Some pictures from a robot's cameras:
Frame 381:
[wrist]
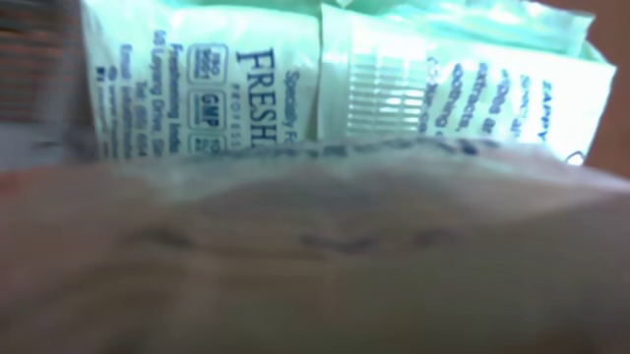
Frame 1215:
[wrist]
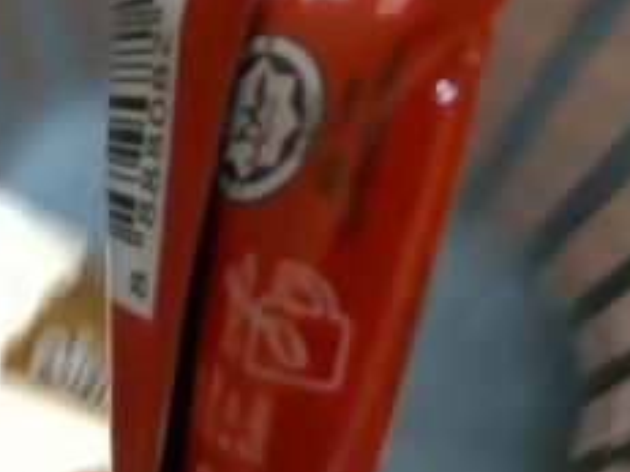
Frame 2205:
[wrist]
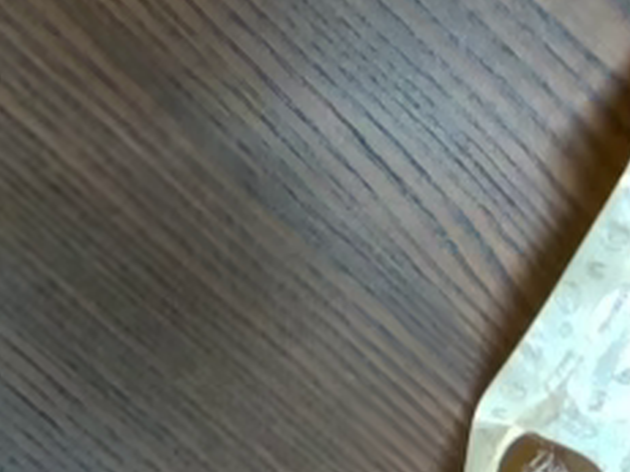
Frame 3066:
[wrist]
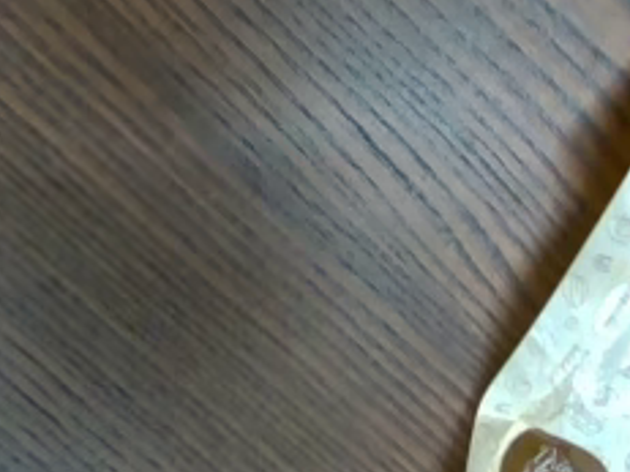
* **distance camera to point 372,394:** 7.9 inches
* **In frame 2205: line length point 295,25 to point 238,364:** 2.9 inches
